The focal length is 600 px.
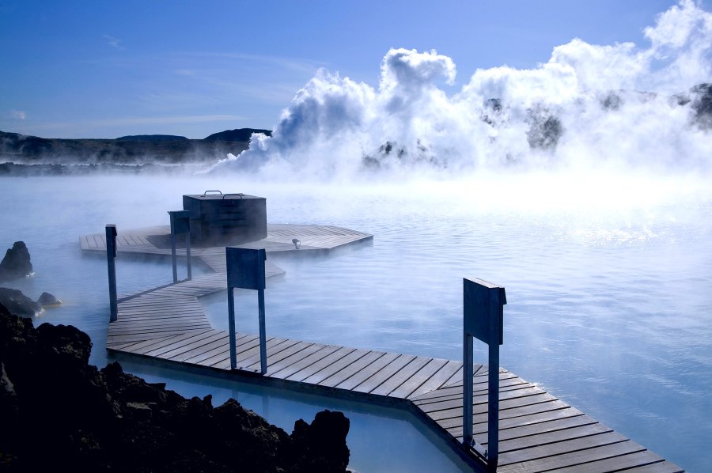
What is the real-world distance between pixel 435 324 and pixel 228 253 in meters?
2.93

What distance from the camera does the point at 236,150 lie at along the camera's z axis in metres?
76.0

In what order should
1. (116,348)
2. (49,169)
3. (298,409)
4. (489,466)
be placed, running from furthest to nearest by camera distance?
1. (49,169)
2. (116,348)
3. (298,409)
4. (489,466)

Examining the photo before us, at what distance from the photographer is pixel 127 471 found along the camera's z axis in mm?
2270

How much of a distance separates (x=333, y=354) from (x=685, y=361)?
10.1ft

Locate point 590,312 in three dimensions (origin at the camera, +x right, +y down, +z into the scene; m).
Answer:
(2.59, 0.84, 6.62)

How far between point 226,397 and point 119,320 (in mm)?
1908

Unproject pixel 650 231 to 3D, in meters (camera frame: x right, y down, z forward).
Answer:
(6.62, -0.12, 13.46)

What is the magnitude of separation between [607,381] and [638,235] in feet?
30.4

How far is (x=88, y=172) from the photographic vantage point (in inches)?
2367

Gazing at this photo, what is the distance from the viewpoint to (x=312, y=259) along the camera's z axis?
9.62 m

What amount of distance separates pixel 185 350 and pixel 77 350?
1.97 m

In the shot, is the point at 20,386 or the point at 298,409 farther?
the point at 298,409

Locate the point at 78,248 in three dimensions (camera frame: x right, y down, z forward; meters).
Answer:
(-4.84, 0.21, 10.45)

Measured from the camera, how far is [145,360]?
4.45 metres

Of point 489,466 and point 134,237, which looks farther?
point 134,237

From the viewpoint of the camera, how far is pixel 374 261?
9.82m

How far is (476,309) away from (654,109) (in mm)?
64386

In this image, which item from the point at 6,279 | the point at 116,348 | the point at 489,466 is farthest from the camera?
the point at 6,279

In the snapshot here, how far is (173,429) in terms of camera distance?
8.31ft

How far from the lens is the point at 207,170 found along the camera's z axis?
48781mm

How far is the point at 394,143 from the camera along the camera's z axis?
150ft

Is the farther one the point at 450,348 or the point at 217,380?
the point at 450,348
